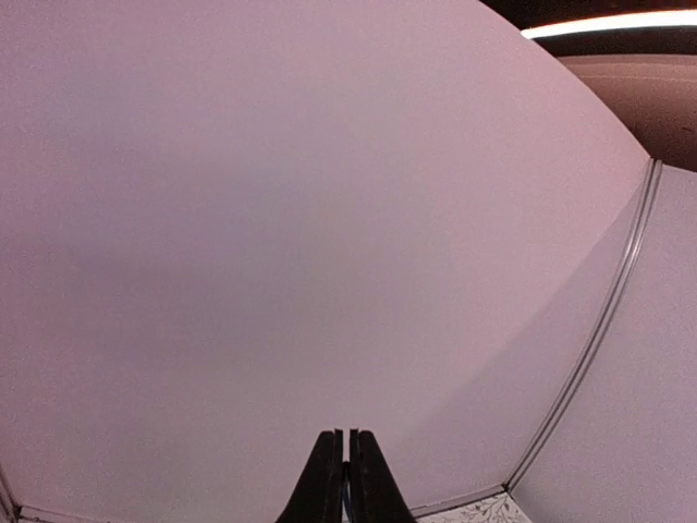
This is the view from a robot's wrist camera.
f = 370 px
**How much farther than the spot at pixel (57, 116) is the spot at pixel (543, 425) from the camera?
a) 10.7 in
b) 20.5 in
c) 3.0 in
d) 5.6 in**
b

**depth check: the spot at pixel (308, 178) vs the spot at pixel (375, 396), which is farther
a) the spot at pixel (308, 178)
b) the spot at pixel (375, 396)**
b

**Checking: how far is the spot at pixel (432, 179) from my camera right now?
a) 18.2 in
b) 12.0 in**
a

**How far is the spot at pixel (661, 201) from the spot at pixel (432, 179)?
a) 7.3 in
b) 25.3 in
c) 13.6 in**
b

**Give the depth of the spot at pixel (493, 110) relative to the camera.
a) 29.1 in
b) 18.0 in**
b

